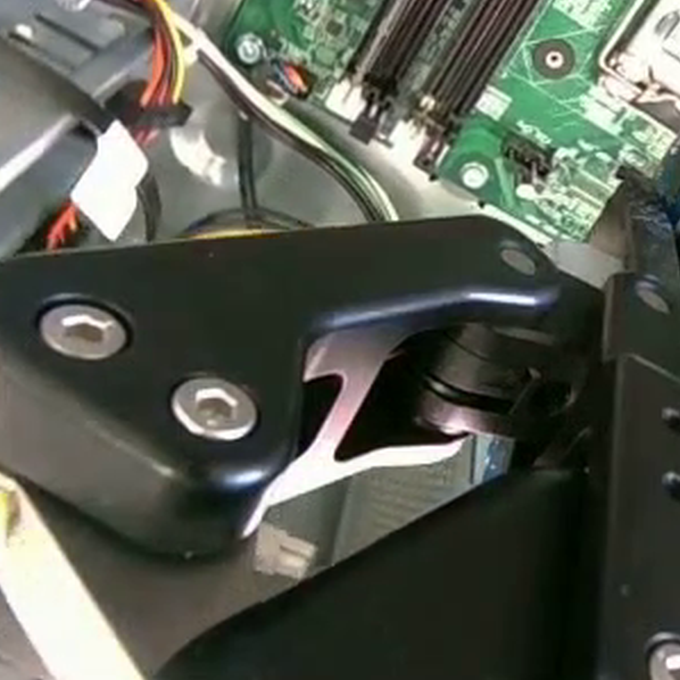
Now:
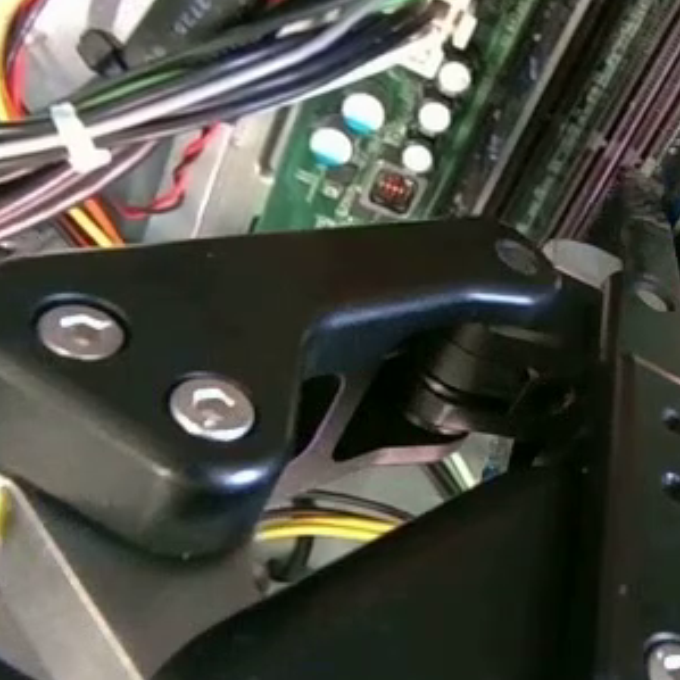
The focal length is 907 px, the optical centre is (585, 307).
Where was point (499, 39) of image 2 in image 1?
out of view
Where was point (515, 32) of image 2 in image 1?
out of view
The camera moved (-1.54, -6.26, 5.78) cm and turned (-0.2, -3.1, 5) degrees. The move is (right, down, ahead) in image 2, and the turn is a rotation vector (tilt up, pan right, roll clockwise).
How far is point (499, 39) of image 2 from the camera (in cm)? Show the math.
Same point in image 1: out of view, so can't triangulate
Estimated depth ≈ 16.5 cm
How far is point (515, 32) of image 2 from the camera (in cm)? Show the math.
Same point in image 1: out of view, so can't triangulate
Estimated depth ≈ 16.6 cm
